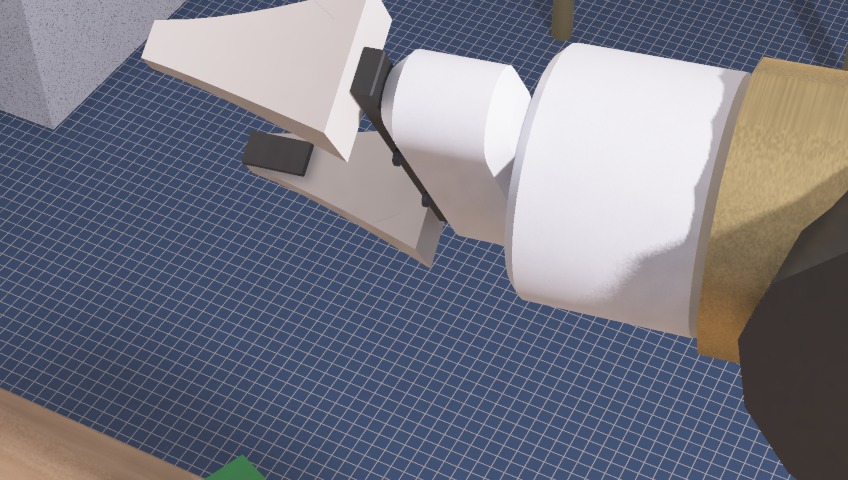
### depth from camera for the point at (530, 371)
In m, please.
around 1.65 m

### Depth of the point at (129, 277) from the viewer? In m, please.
around 1.76 m

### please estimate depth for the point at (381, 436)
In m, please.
around 1.59 m

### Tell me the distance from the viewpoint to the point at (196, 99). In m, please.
around 1.97 m

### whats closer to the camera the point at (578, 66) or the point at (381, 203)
the point at (578, 66)

